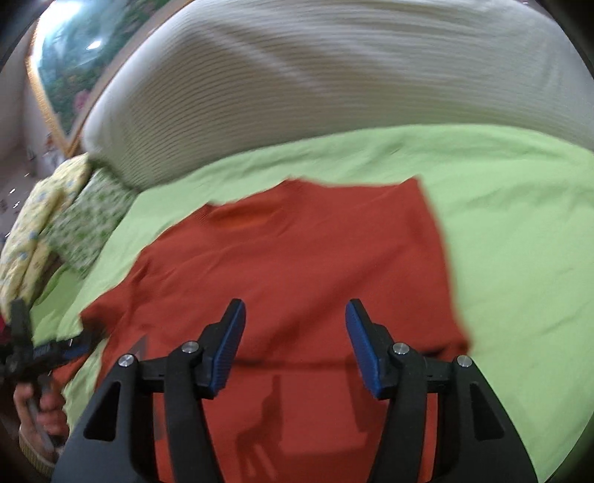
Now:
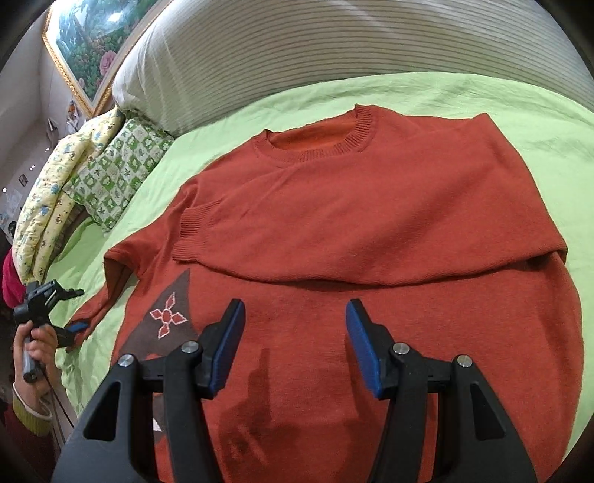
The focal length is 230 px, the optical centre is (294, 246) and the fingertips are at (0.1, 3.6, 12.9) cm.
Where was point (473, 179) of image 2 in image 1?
[385, 262]
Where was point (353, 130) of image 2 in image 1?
[280, 207]
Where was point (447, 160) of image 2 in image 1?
[365, 239]
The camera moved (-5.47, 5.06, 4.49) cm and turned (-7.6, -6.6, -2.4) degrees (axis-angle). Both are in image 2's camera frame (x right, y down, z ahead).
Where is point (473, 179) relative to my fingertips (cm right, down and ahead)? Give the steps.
Match in image 1: (385, 262)
Lens distortion: too large to triangulate
Depth ≈ 14.7 cm
Right of the camera ≈ 15.4 cm
Down from the camera ≈ -5.8 cm
From the fingertips = (right, down, depth) - fingertips = (15.4, -5.8, 14.7) - (0.1, 3.6, 12.9) = (15.3, -9.4, 1.8) cm
Between the fingers? no
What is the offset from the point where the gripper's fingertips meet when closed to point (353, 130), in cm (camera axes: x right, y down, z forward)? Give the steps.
Match in image 1: (280, 207)
Lens distortion: too large to triangulate
Depth ≈ 25.0 cm
Right of the camera ≈ 7.2 cm
Down from the camera ≈ -14.1 cm
From the fingertips = (right, down, depth) - fingertips = (7.2, -14.1, 25.0) - (0.1, 3.6, 12.9) = (7.1, -17.7, 12.1) cm
Between the fingers? no
